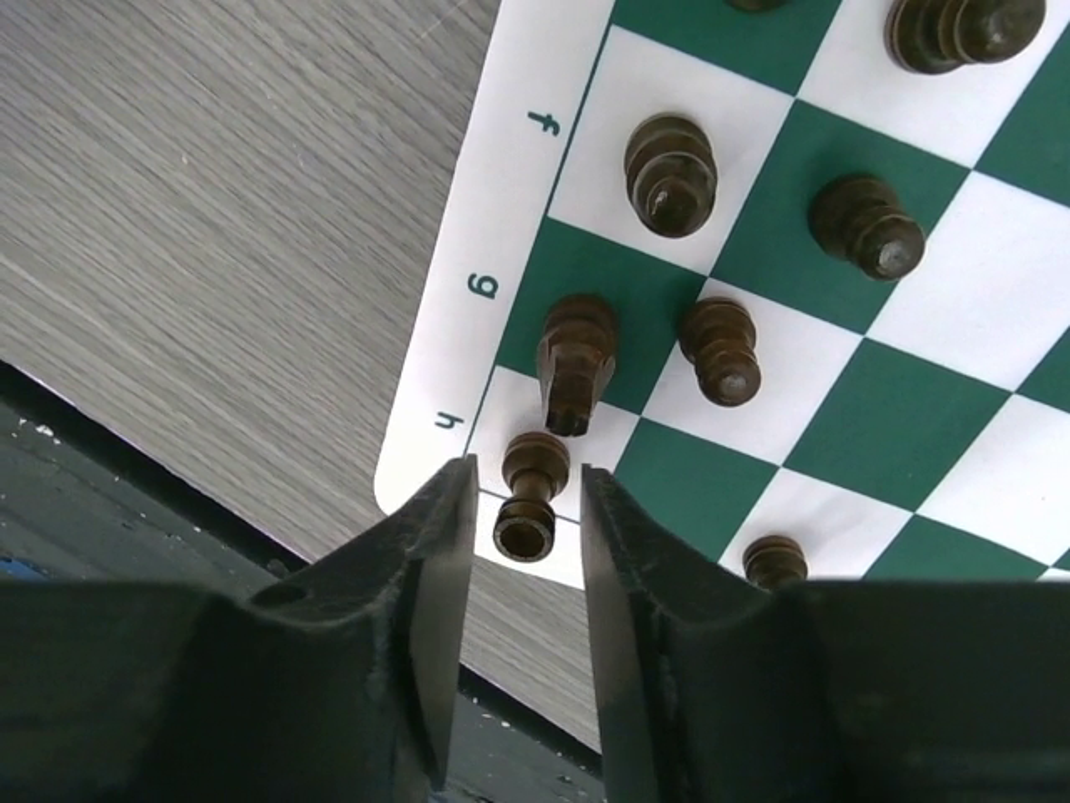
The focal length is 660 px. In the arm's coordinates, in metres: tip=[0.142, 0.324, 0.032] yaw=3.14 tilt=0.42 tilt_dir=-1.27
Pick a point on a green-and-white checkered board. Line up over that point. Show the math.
Green-and-white checkered board: pixel (900, 444)
Where the gripper would land: (525, 479)
Gap right in the picture ≈ 0.086 m
Gap up in the picture ≈ 0.005 m
Picture right, in the arm's axes = (cos(yaw), sin(yaw)) = (cos(3.14), sin(3.14)) = (-1.000, 0.002)
Picture up, in the arm's axes = (-sin(yaw), cos(yaw)) = (-0.002, -1.000)
Move = gap right × picture right + gap up × picture up = 0.086 × (-1.000, 0.002) + 0.005 × (-0.002, -1.000) = (-0.086, -0.005) m
New position = tip + move = (0.142, 0.324) + (-0.086, -0.005) = (0.056, 0.319) m
Length of the move = √((-0.086)² + (-0.005)²) = 0.086 m
Lined up before the move (within 0.02 m)? 0.086 ≥ 0.02, so no
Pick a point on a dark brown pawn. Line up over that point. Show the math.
Dark brown pawn: pixel (719, 335)
Where the gripper would land: (525, 479)
Gap right in the picture ≈ 0.039 m
Gap up in the picture ≈ 0.036 m
Picture right, in the arm's axes = (cos(yaw), sin(yaw)) = (cos(3.14), sin(3.14)) = (-1.000, 0.002)
Picture up, in the arm's axes = (-sin(yaw), cos(yaw)) = (-0.002, -1.000)
Move = gap right × picture right + gap up × picture up = 0.039 × (-1.000, 0.002) + 0.036 × (-0.002, -1.000) = (-0.039, -0.036) m
New position = tip + move = (0.142, 0.324) + (-0.039, -0.036) = (0.103, 0.288) m
Length of the move = √((-0.039)² + (-0.036)²) = 0.053 m
Lined up before the move (within 0.02 m)? 0.053 ≥ 0.02, so no
